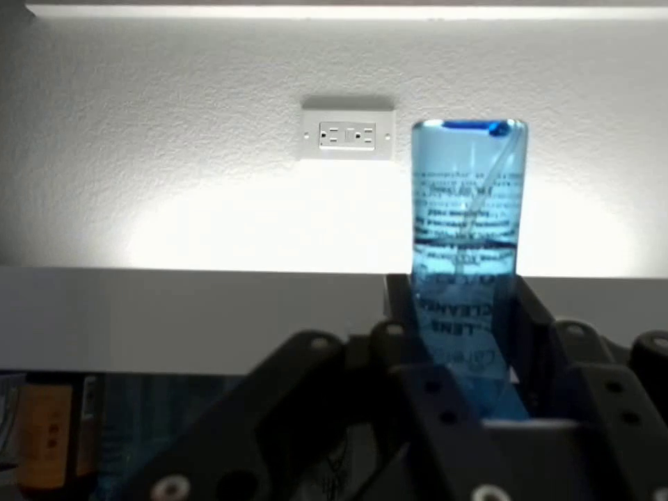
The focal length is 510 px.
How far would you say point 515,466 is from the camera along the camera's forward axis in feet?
0.27

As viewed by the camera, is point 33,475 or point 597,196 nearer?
point 33,475

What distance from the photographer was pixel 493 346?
15.1 centimetres

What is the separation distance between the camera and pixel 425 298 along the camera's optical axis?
0.15 m

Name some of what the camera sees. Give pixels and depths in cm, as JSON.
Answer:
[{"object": "blue bottle", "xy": [467, 188], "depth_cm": 14.1}, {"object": "orange package", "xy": [45, 435], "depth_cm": 30.0}, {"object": "cabinet", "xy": [119, 320], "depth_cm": 28.8}]

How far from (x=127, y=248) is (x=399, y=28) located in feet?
1.37

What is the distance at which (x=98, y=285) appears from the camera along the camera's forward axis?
0.29 metres

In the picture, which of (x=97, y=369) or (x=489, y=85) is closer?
(x=97, y=369)

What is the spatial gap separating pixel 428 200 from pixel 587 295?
17.1 cm

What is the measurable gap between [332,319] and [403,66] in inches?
16.86

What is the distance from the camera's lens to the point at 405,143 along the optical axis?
0.60 meters

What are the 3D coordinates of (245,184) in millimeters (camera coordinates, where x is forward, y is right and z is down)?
(615, -104, -79)

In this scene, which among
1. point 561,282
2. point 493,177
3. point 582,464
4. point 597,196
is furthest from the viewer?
point 597,196

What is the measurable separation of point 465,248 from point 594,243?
20.03 inches

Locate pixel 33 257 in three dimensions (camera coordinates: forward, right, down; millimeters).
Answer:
(628, -357, 8)

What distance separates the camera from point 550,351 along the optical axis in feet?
0.40

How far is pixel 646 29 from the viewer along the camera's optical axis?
1.938ft

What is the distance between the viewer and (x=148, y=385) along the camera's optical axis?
30.9 cm
